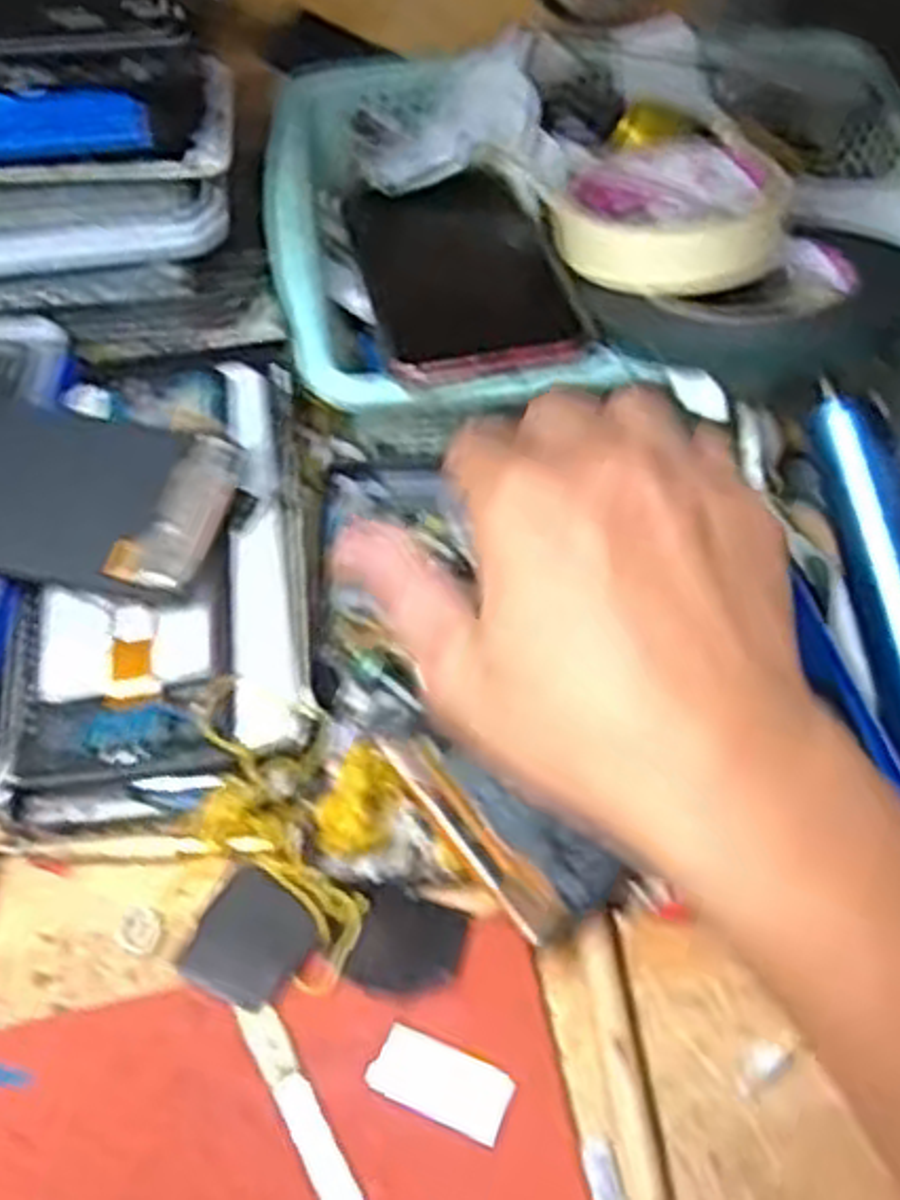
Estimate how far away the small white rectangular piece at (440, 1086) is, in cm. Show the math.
Edges: (378, 1052), (507, 1114)
True size ≈ 4.3 cm
Size in pixels = √((507 − 378)² + (1114 − 1052)²) = 143 px
Focal length ≈ 1290 px
Distance = focal length × true size / size in pixels = 1290 × 4.3 / 143 = 38.8 cm
